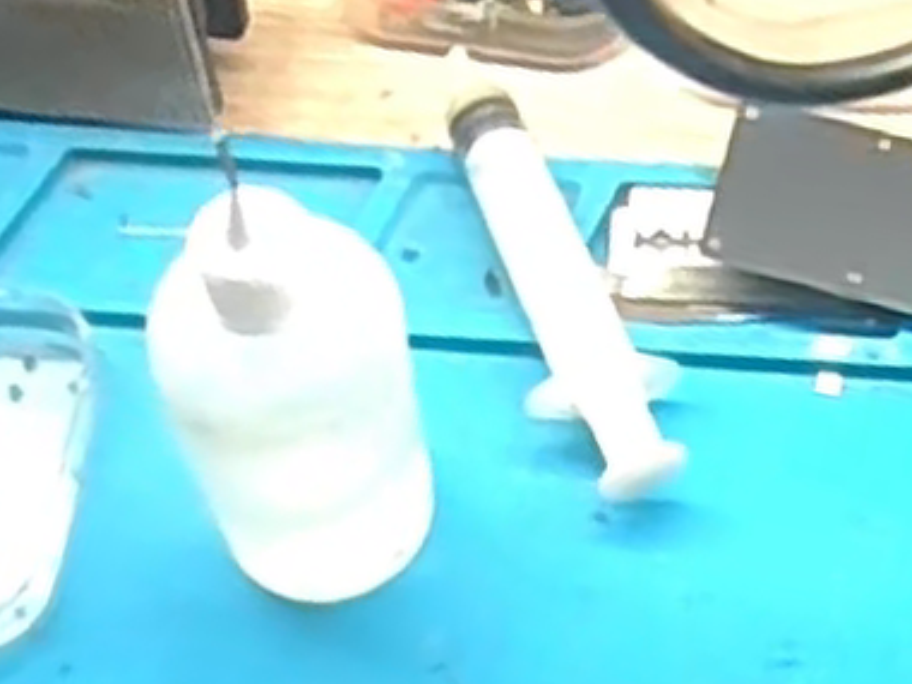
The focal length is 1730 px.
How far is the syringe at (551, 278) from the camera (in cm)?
29.7
